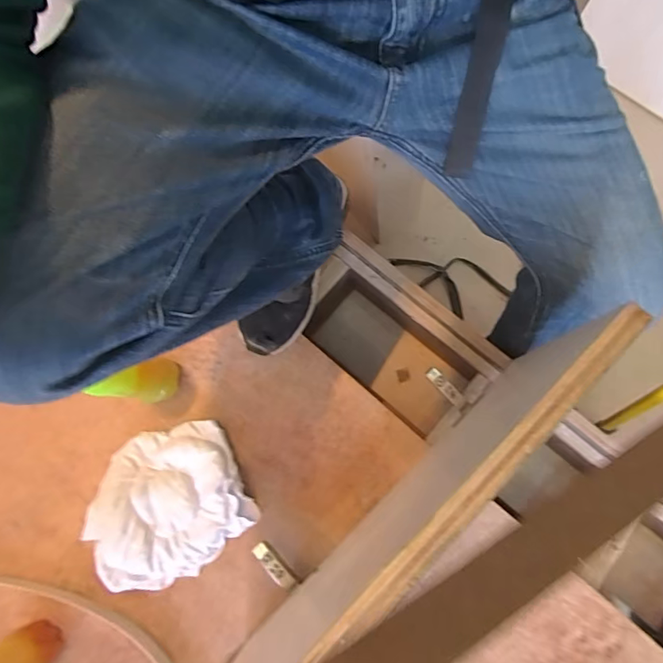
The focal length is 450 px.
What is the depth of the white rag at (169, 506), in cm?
58.3
